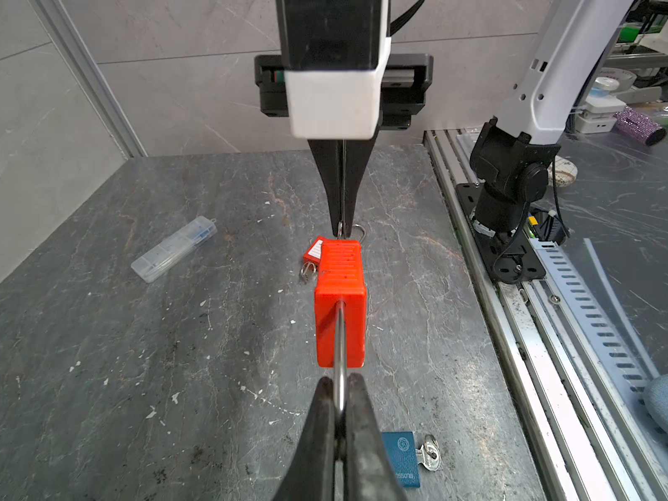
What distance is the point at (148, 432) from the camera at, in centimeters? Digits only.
29.5

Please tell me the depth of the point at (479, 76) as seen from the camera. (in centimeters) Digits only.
58.1

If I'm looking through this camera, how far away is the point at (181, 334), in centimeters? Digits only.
36.3

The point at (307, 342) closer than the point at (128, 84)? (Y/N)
Y

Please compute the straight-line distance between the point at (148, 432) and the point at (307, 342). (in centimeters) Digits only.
17.5

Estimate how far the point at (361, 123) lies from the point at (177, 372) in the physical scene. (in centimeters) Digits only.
34.7

